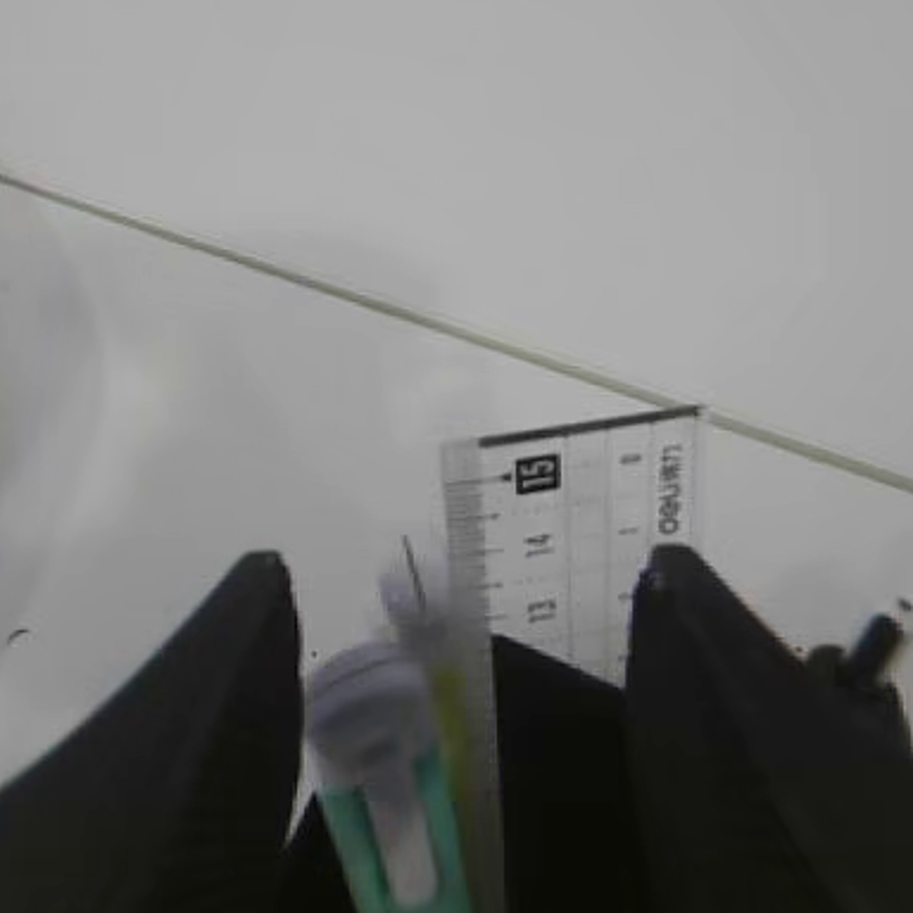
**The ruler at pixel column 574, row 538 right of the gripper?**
yes

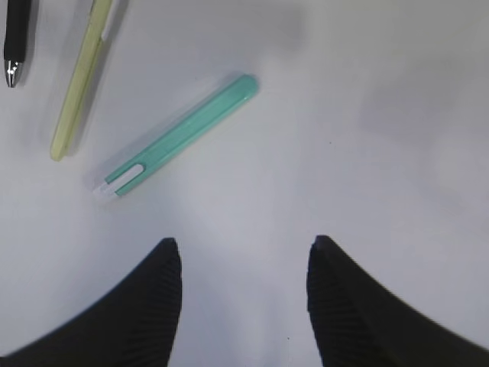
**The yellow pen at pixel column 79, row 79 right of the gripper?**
no

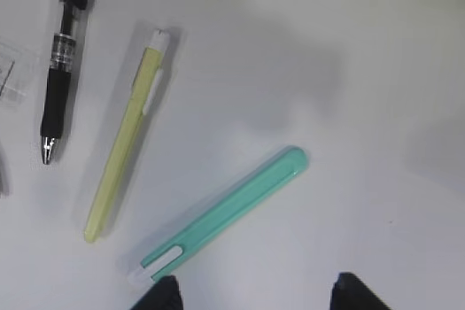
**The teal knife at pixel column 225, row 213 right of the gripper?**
no

